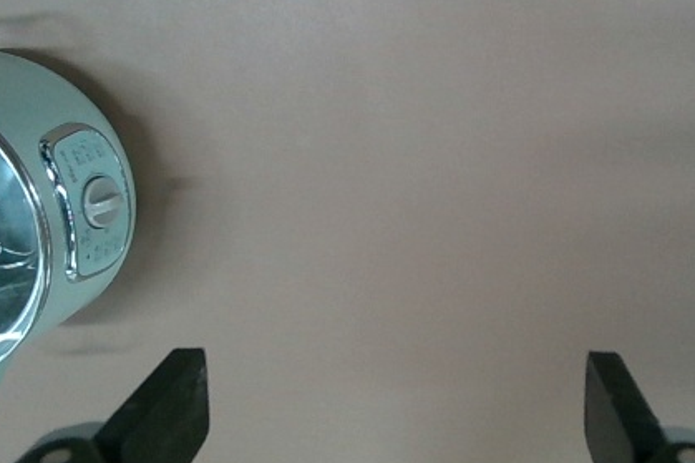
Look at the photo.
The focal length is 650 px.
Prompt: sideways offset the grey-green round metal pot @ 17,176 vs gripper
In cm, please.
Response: About 28.0 cm left.

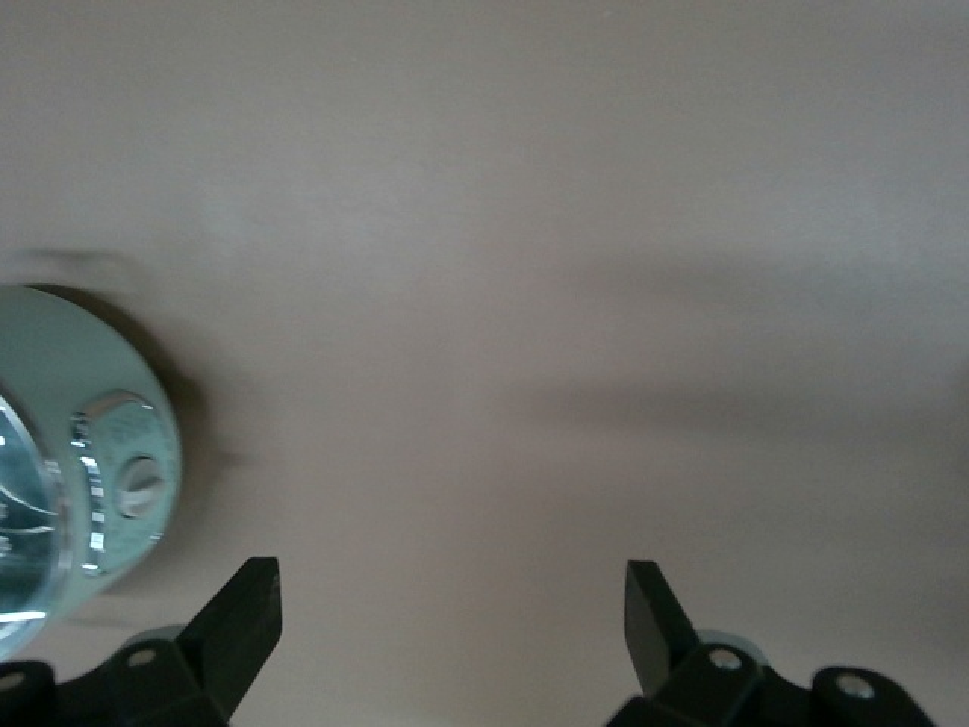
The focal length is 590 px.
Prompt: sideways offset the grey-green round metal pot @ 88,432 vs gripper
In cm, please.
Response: About 23.8 cm left.

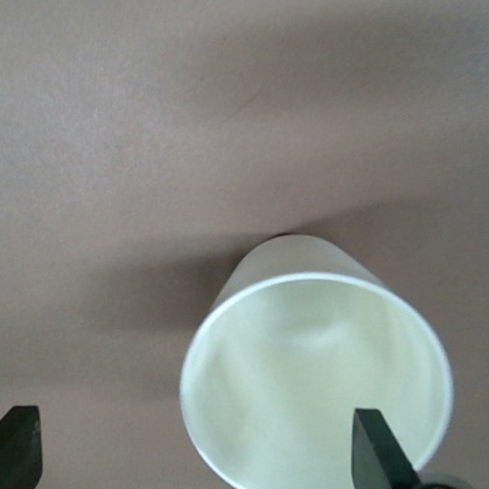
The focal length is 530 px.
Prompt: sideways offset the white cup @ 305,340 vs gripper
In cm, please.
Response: About 4.3 cm right.

